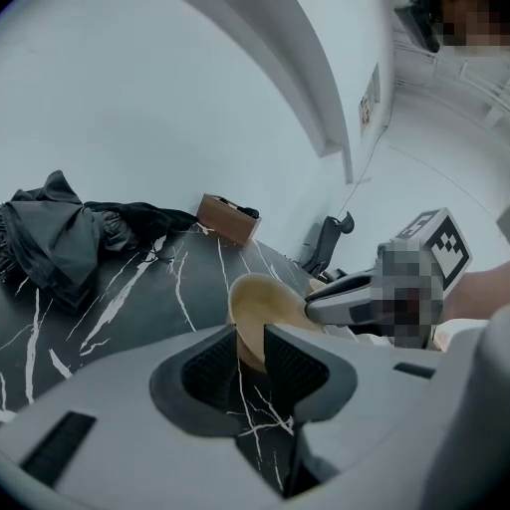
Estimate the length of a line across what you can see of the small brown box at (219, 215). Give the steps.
Real size ≈ 20.1 cm
Edge pixels: (200, 205), (253, 233)
Size in the image = √((253 − 200)² + (233 − 205)²) = 60 px
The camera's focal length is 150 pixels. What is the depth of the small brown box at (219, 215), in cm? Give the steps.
Depth = focal length × real size ÷ size in the image = 150 × 20.1 ÷ 60 = 50.2 cm
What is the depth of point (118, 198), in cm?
32.5
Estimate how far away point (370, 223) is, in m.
1.27
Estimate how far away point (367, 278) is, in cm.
16.0
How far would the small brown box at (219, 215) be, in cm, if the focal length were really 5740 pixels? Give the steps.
Depth = focal length × real size ÷ size in the image = 5740 × 20.1 ÷ 60 = 1922.9 cm
